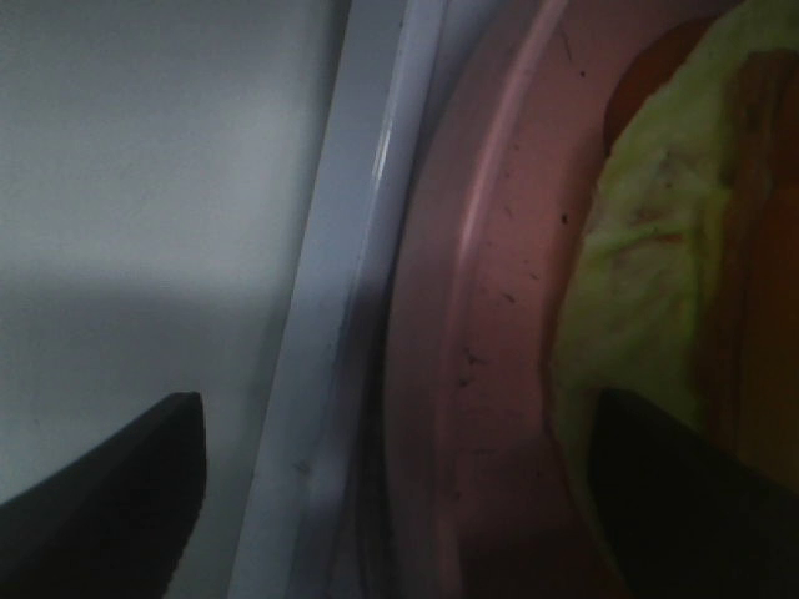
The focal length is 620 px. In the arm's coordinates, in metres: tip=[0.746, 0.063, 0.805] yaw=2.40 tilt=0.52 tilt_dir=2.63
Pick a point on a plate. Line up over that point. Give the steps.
Plate: at (482, 325)
Going straight down, the gripper lands at: (397, 436)
Error right in the image ~ 0.012 m
Error up in the image ~ 0.024 m
Image right, in the arm's axes = (cos(yaw), sin(yaw)) = (cos(2.40), sin(2.40)) = (-0.737, 0.675)
Image up, in the arm's axes = (-sin(yaw), cos(yaw)) = (-0.675, -0.737)
Move = error right * image right + error up * image up = 0.012 * (-0.737, 0.675) + 0.024 * (-0.675, -0.737) = (-0.025, -0.010) m
Target = tip + move = (0.746, 0.063) + (-0.025, -0.010) = (0.721, 0.053) m
Length of the move = sqrt((-0.025)**2 + (-0.010)**2) = 0.027 m
Lined up before moving (within 0.02 m)? 0.027 >= 0.02, so no
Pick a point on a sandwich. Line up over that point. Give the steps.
Sandwich: at (656, 251)
Going straight down, the gripper lands at: (397, 436)
Error right in the image ~ 0.043 m
Error up in the image ~ 0.036 m
Image right, in the arm's axes = (cos(yaw), sin(yaw)) = (cos(2.40), sin(2.40)) = (-0.737, 0.675)
Image up, in the arm's axes = (-sin(yaw), cos(yaw)) = (-0.675, -0.737)
Move = error right * image right + error up * image up = 0.043 * (-0.737, 0.675) + 0.036 * (-0.675, -0.737) = (-0.056, 0.002) m
Target = tip + move = (0.746, 0.063) + (-0.056, 0.002) = (0.690, 0.065) m
Length of the move = sqrt((-0.056)**2 + 0.002**2) = 0.056 m
Lined up before moving (within 0.02 m)? 0.056 >= 0.02, so no
